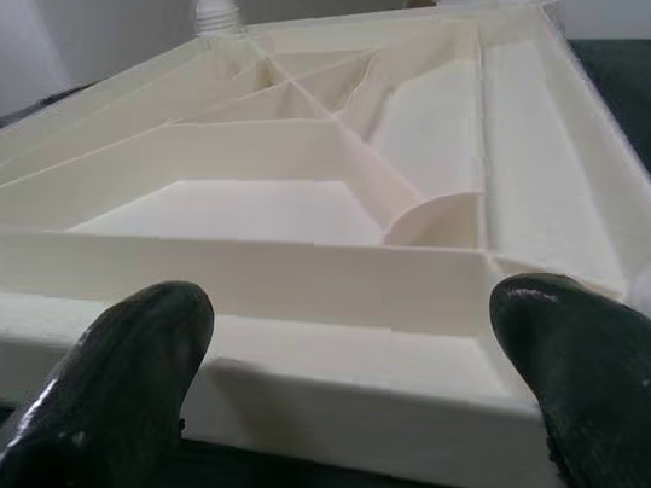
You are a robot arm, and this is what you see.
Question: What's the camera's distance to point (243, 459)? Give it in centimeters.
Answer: 11.6 cm, roughly.

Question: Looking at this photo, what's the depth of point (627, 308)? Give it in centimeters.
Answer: 7.5 cm or so.

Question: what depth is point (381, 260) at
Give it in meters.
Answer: Its depth is about 0.121 m.

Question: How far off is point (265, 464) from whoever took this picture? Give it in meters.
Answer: 0.115 m, roughly.

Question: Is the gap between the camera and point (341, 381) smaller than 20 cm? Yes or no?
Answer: yes

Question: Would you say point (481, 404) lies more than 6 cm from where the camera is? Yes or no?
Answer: yes

